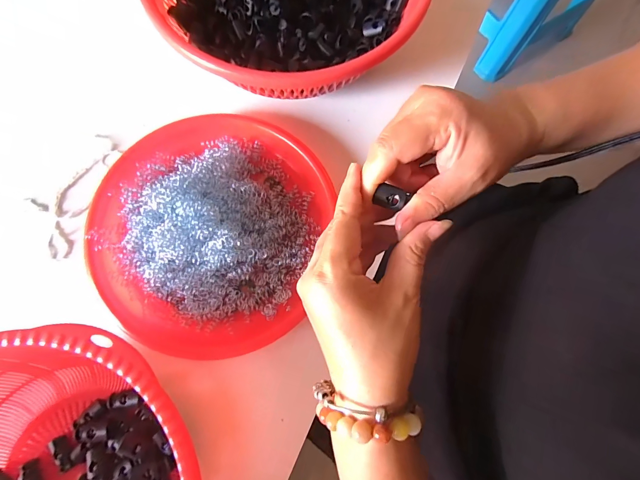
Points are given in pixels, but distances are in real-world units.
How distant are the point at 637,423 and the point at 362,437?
11.2 centimetres

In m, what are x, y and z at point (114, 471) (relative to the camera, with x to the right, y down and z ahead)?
(-0.162, 0.183, 0.252)

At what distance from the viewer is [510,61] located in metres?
0.889

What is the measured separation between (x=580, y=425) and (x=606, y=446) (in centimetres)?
1.1

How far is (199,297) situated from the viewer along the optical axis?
28.4cm

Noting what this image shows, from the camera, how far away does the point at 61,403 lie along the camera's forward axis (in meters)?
0.274

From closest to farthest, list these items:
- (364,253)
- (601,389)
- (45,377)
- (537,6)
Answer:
(601,389)
(364,253)
(45,377)
(537,6)

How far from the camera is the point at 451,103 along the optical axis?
17.9 centimetres

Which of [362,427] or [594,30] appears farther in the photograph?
[594,30]

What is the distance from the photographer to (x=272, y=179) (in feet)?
1.069

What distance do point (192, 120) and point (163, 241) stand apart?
127 mm

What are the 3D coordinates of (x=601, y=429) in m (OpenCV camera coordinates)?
(0.112, 0.076, 0.127)

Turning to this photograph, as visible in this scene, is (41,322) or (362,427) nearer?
(362,427)

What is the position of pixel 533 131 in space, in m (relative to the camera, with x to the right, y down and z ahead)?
(0.139, -0.071, 0.208)

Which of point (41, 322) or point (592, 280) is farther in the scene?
point (41, 322)

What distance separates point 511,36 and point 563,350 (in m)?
0.979

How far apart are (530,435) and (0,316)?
414mm

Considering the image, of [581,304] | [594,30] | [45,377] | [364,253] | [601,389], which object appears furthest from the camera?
[594,30]

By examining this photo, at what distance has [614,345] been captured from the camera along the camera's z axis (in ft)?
0.472

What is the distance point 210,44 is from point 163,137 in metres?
0.099

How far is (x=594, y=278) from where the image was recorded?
16.6 centimetres

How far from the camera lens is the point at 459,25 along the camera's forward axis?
0.383 m

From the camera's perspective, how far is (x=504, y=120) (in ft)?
0.650
